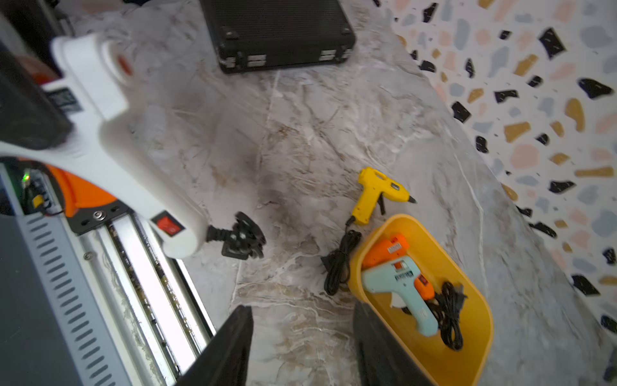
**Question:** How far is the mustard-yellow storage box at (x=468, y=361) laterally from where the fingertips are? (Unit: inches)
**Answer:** right by 10.2

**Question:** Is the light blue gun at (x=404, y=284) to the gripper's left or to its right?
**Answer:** right

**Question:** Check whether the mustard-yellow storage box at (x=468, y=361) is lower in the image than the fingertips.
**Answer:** Yes

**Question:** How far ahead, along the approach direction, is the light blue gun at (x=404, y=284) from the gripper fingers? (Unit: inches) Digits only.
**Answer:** 7.3

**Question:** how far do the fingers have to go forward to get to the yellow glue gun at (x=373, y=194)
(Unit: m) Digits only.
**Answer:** 0.305

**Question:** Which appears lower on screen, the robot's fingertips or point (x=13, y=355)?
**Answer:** Point (x=13, y=355)

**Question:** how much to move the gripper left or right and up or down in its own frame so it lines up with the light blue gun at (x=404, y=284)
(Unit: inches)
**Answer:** right by 6.2, down by 7.4

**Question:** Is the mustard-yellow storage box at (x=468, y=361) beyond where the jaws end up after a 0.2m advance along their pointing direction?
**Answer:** No

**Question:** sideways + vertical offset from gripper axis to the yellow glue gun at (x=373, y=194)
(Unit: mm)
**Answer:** right by 129, down by 99

